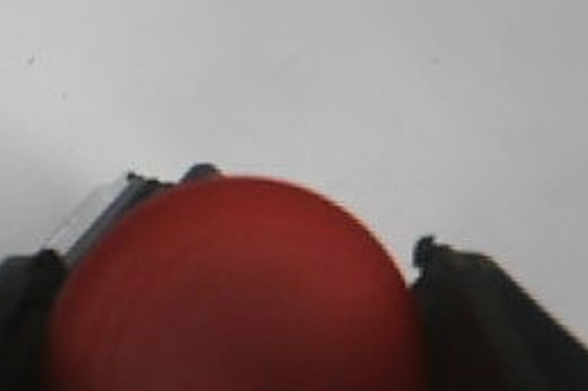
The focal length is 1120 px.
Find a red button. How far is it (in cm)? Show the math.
Position in the image: (236, 362)
Opposite edges: (46, 388), (424, 388)
Span in the image = 424 - 46 = 378 px
Physical span: about 3.6 cm
Distance from the camera = focal length * physical span / span in the image = 1120 * 3.6 / 378 = 10.7 cm
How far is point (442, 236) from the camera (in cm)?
25.6
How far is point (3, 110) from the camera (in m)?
0.233
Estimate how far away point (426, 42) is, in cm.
26.5
